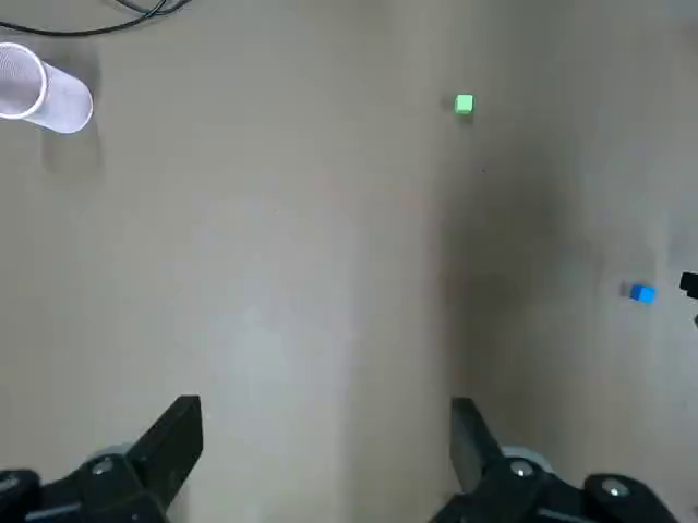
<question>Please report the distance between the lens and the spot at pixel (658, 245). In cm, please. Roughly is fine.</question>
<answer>59 cm</answer>
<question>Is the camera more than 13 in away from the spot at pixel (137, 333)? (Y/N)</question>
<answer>Y</answer>
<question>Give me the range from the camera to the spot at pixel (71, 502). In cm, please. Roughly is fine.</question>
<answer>9 cm</answer>
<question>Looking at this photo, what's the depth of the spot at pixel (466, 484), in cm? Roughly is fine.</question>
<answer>11 cm</answer>
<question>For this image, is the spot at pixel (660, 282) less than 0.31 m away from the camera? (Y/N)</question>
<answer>N</answer>
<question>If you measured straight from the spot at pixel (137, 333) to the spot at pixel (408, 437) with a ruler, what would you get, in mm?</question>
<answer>437 mm</answer>
